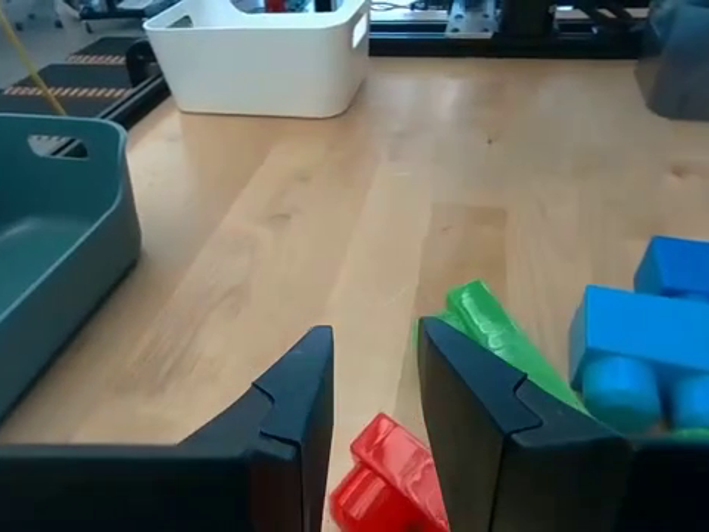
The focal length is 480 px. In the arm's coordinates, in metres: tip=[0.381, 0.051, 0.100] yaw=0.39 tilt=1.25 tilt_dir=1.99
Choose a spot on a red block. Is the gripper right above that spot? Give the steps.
Red block: pixel (387, 495)
Spot straight below the gripper: (370, 511)
Error right in the image ≈ 0.006 m
Error up in the image ≈ 0.004 m
Image right, in the arm's axes = (cos(yaw), sin(yaw)) = (cos(0.39), sin(0.39)) = (0.925, 0.380)
Image up, in the arm's axes = (-sin(yaw), cos(yaw)) = (-0.380, 0.925)
Move = error right * image right + error up * image up = 0.006 * (0.925, 0.380) + 0.004 * (-0.380, 0.925) = (0.004, 0.006) m
New position = tip + move = (0.381, 0.051) + (0.004, 0.006) = (0.385, 0.057) m
Distance to move = sqrt(0.004^2 + 0.006^2) = 0.007 m
Lined up (within 0.02 m)? 0.007 < 0.02, so yes
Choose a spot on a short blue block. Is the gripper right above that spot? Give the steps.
Short blue block: pixel (687, 268)
Spot straight below the gripper: (370, 511)
Error right in the image ≈ 0.155 m
Error up in the image ≈ 0.100 m
Image right, in the arm's axes = (cos(yaw), sin(yaw)) = (cos(0.39), sin(0.39)) = (0.925, 0.380)
Image up, in the arm's axes = (-sin(yaw), cos(yaw)) = (-0.380, 0.925)
Move = error right * image right + error up * image up = 0.155 * (0.925, 0.380) + 0.100 * (-0.380, 0.925) = (0.105, 0.151) m
New position = tip + move = (0.381, 0.051) + (0.105, 0.151) = (0.486, 0.202) m
Distance to move = sqrt(0.105^2 + 0.151^2) = 0.184 m
Lined up (within 0.02 m)? 0.184 >= 0.02, so no
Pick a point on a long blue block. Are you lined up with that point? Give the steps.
Long blue block: pixel (693, 355)
Spot straight below the gripper: (370, 511)
Error right in the image ≈ 0.129 m
Error up in the image ≈ 0.052 m
Image right, in the arm's axes = (cos(yaw), sin(yaw)) = (cos(0.39), sin(0.39)) = (0.925, 0.380)
Image up, in the arm's axes = (-sin(yaw), cos(yaw)) = (-0.380, 0.925)
Move = error right * image right + error up * image up = 0.129 * (0.925, 0.380) + 0.052 * (-0.380, 0.925) = (0.100, 0.097) m
New position = tip + move = (0.381, 0.051) + (0.100, 0.097) = (0.481, 0.148) m
Distance to move = sqrt(0.100^2 + 0.097^2) = 0.139 m
Lined up (within 0.02 m)? 0.139 >= 0.02, so no
